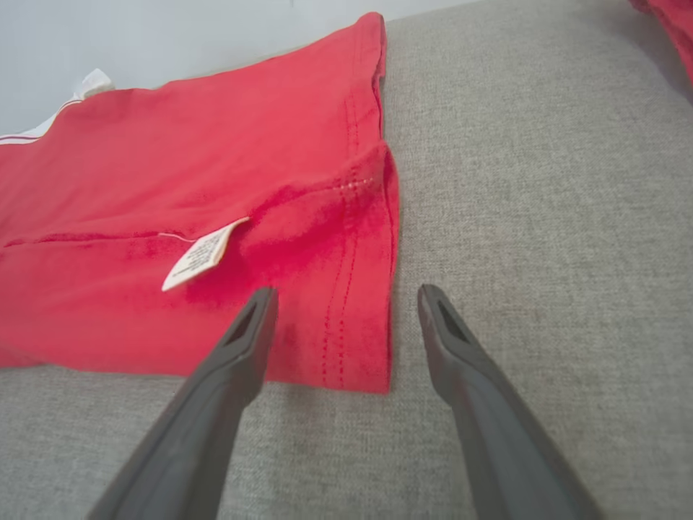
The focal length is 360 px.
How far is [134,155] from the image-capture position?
0.829 ft

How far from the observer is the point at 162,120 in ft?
0.904

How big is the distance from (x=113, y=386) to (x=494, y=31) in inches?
10.92

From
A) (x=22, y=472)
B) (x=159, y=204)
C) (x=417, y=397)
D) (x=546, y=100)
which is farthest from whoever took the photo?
(x=159, y=204)

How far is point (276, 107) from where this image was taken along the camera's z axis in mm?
237

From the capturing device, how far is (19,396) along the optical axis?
149 mm

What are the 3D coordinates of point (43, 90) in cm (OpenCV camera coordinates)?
(-46.7, -26.1, 56.4)

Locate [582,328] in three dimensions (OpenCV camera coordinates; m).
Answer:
(0.069, 0.020, 0.099)

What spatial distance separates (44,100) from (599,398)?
78.3 centimetres

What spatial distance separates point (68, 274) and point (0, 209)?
0.471ft

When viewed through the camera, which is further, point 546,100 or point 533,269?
point 546,100

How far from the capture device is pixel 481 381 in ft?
0.234

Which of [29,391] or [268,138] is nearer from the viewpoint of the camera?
[29,391]

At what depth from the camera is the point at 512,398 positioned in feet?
0.220

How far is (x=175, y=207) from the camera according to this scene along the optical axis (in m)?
0.195

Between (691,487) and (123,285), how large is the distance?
0.678ft

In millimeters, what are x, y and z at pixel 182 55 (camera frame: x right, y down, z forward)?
(-221, -277, 503)

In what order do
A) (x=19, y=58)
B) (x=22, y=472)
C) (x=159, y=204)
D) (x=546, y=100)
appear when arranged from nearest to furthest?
(x=22, y=472) → (x=546, y=100) → (x=159, y=204) → (x=19, y=58)

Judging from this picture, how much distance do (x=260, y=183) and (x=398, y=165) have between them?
7.1cm

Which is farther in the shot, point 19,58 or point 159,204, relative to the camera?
point 19,58

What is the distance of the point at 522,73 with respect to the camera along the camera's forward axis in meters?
0.181

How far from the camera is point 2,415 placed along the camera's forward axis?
0.147 m

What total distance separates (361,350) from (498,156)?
9.9 cm
